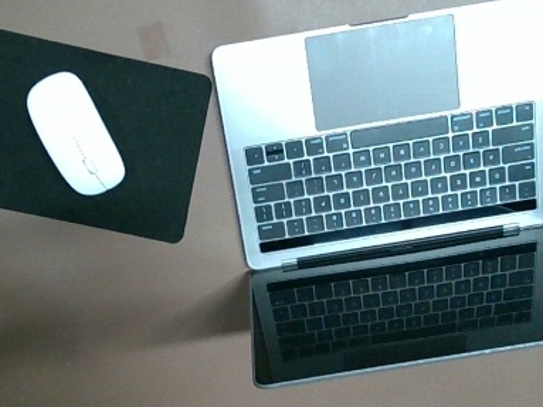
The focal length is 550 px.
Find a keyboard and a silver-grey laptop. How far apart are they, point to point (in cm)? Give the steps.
Keyboard: at (460, 162), depth ≈ 51.8 cm
Silver-grey laptop: at (377, 136), depth ≈ 51.0 cm
Gap in the image plane ≈ 8.3 cm
Depth gap = 51.8 - 51.0 = 0.8 cm
Distance = √(gap in the image plane² + depth gap²) = √(8.3² + 0.8²) = 8.3 cm
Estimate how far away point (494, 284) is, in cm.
43.7
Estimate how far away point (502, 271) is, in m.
0.46
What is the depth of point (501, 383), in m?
0.58
